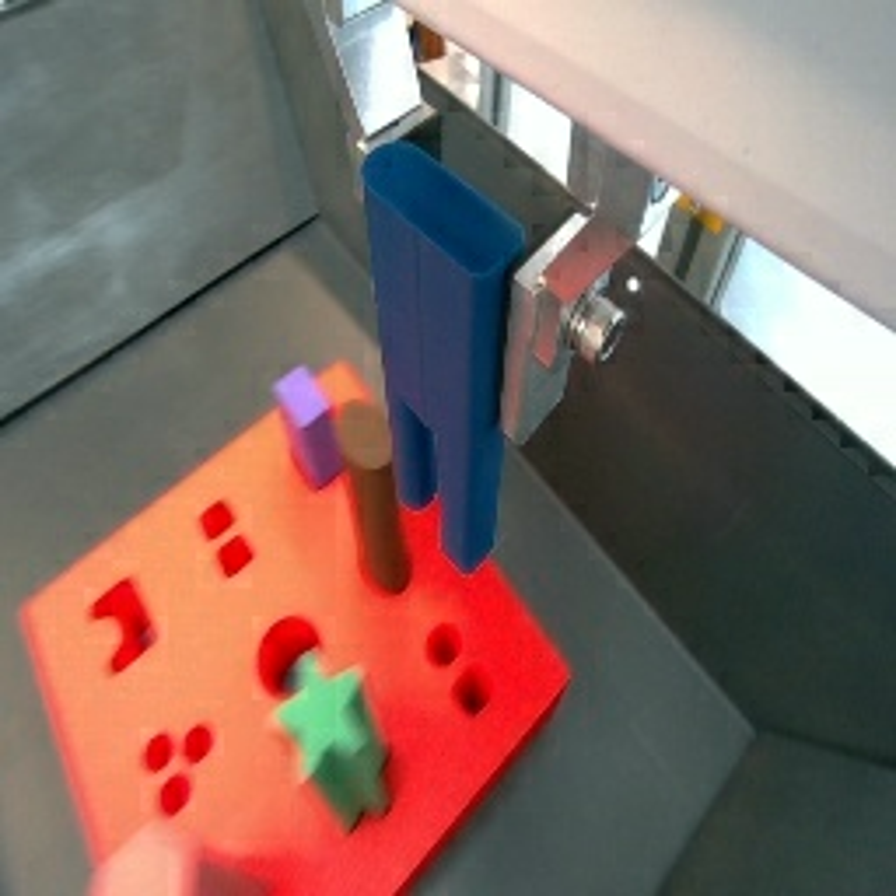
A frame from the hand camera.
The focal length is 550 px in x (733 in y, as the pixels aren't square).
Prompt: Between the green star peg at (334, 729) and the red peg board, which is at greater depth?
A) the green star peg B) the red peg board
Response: B

